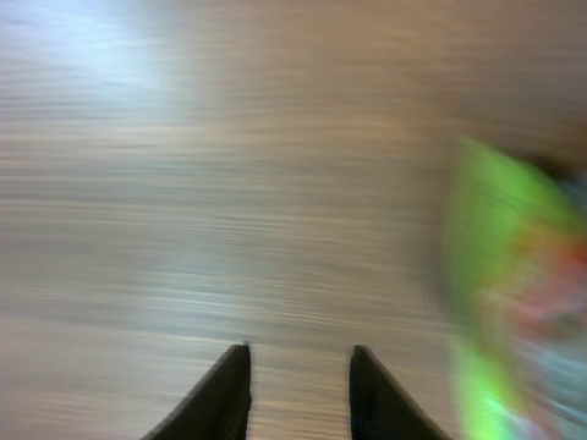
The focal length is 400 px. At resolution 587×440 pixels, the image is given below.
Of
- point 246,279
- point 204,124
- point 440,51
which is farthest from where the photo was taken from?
point 246,279

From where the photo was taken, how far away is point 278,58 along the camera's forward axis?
125 millimetres

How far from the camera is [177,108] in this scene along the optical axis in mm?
137

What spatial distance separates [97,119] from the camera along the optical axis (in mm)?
144

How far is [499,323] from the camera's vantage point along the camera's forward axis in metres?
0.146

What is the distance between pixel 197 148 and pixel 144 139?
0.020 metres

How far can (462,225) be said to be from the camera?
134 mm

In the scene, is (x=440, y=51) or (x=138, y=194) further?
(x=138, y=194)

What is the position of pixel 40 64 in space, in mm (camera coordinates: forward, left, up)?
(140, 89, 55)

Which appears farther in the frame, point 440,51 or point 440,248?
point 440,248

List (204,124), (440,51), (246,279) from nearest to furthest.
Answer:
(440,51), (204,124), (246,279)

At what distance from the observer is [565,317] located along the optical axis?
0.139 metres

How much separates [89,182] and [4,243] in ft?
0.191

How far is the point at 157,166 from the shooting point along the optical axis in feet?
0.483

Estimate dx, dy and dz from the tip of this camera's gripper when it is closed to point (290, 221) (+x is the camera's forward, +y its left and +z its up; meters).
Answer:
(0.051, 0.002, 0.034)

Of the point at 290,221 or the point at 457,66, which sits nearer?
the point at 457,66

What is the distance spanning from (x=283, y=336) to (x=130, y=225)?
7.8 cm

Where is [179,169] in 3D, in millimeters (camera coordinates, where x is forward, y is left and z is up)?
(146, 42, 19)

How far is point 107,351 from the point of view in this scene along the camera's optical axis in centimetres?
19.1

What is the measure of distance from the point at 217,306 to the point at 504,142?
0.406 feet

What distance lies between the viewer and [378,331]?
15.8cm

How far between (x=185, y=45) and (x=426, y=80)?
0.077 m

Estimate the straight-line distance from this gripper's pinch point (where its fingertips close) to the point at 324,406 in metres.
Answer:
0.099

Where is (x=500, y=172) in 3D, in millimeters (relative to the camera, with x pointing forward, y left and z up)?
(125, -66, 15)

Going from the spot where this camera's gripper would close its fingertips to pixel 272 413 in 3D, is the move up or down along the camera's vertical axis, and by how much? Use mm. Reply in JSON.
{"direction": "down", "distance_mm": 57}

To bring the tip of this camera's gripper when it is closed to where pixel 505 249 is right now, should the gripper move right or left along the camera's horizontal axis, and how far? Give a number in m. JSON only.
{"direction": "right", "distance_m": 0.072}
